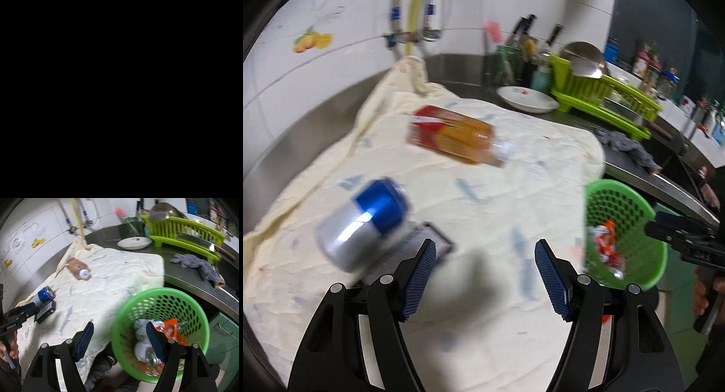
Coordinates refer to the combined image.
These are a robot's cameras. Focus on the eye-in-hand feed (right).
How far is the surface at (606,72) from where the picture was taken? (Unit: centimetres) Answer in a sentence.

The depth of the surface at (606,72) is 39 cm.

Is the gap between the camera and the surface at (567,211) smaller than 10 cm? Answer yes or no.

no

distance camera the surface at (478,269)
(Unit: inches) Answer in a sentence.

Relative to the camera, the surface at (478,269) sits at a depth of 8 in.

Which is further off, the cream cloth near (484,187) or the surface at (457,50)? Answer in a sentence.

Given the cream cloth near (484,187) and the surface at (457,50), the farther one from the lens is the surface at (457,50).

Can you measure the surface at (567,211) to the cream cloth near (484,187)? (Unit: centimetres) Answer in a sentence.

The estimated distance from the cream cloth near (484,187) to the surface at (567,211) is 13 cm.

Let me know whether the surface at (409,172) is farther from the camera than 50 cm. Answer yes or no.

no

